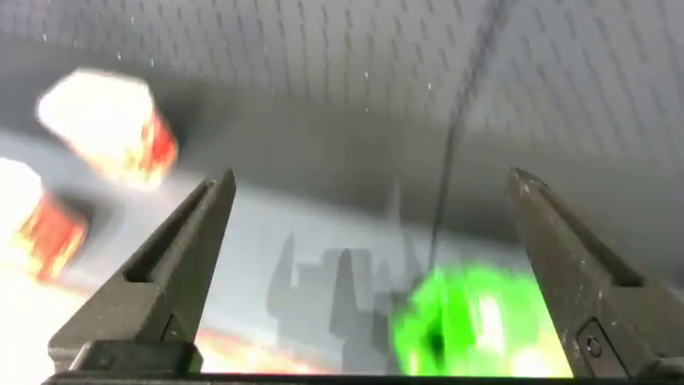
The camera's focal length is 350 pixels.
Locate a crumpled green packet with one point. (x=469, y=320)
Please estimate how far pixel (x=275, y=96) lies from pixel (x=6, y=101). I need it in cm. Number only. 36.4
